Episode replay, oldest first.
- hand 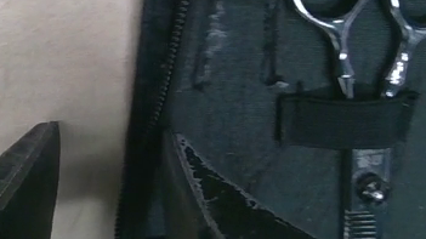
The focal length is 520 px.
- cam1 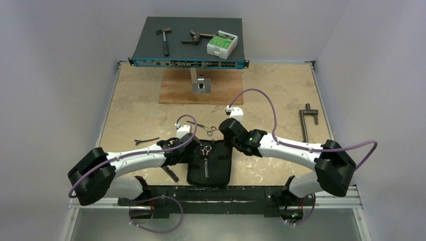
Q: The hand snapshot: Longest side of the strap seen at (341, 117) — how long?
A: 1.6 inches
